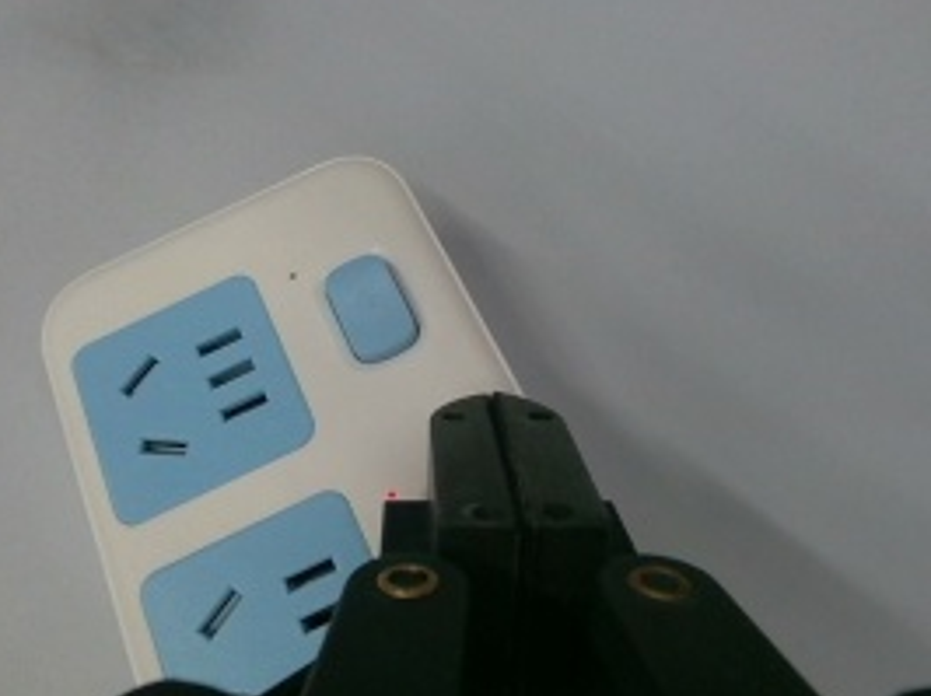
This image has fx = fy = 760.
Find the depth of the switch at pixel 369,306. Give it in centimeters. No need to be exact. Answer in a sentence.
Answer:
Relative to the camera, the switch at pixel 369,306 sits at a depth of 12 centimeters.
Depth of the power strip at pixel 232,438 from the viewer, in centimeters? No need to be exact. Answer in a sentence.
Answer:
Measured from the camera, the power strip at pixel 232,438 is 12 centimeters away.
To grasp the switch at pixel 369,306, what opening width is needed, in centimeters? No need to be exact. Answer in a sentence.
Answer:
Side to side, the width of the switch at pixel 369,306 is about 1 centimeter.
